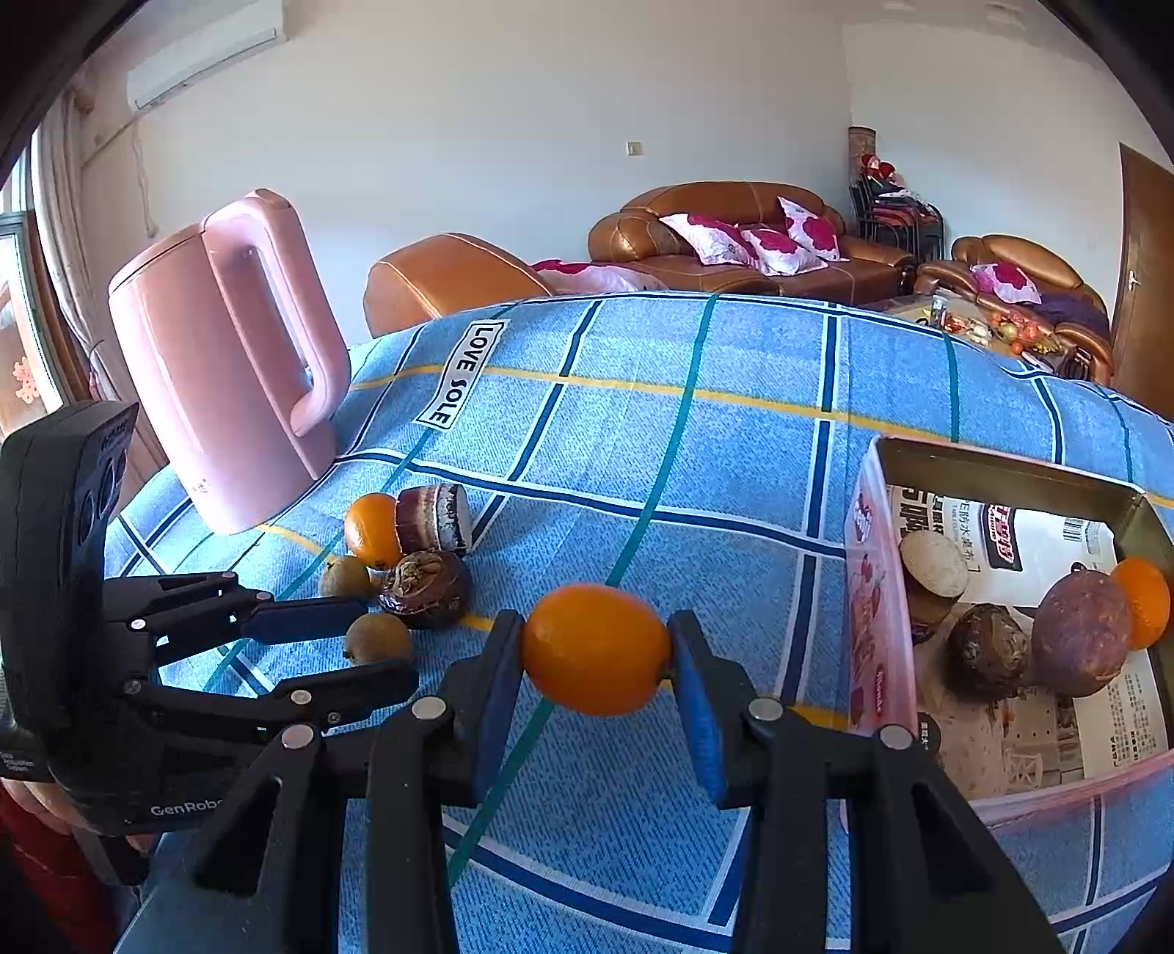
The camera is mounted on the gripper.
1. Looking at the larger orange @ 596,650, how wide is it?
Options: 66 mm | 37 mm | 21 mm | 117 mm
37 mm
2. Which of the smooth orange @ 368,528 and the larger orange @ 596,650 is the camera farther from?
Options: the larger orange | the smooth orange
the smooth orange
